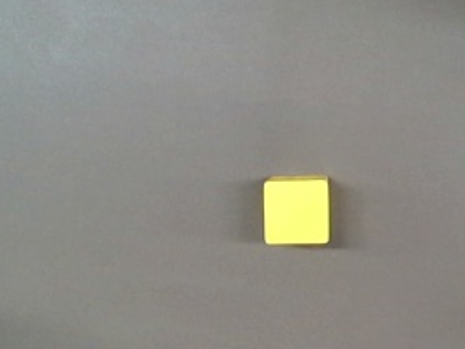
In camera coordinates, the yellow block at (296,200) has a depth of 53.1 cm.
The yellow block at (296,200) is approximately 4.9 cm in width.
